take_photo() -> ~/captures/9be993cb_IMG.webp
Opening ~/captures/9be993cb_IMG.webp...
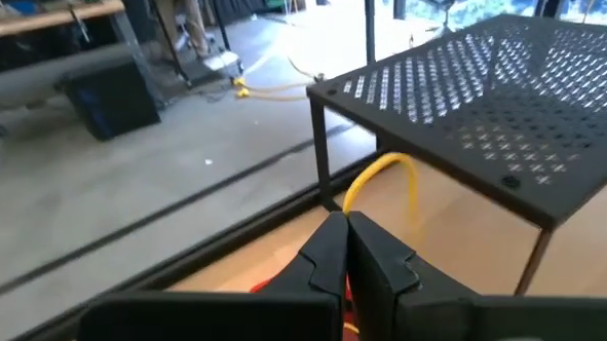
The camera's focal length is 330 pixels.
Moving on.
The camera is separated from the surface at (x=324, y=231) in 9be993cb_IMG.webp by 0.1 m.
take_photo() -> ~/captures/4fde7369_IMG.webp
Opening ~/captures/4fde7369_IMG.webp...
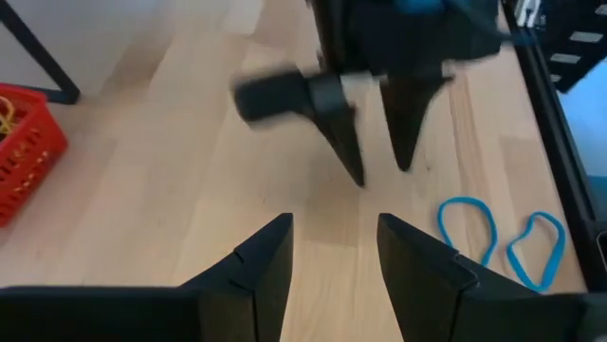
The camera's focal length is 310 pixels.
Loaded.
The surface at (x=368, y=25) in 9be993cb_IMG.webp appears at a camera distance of 2.7 m.
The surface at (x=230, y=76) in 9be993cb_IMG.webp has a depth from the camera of 3.1 m.
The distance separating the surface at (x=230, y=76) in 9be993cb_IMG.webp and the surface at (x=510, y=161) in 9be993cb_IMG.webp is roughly 3.2 m.
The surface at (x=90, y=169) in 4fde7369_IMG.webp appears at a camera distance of 0.3 m.
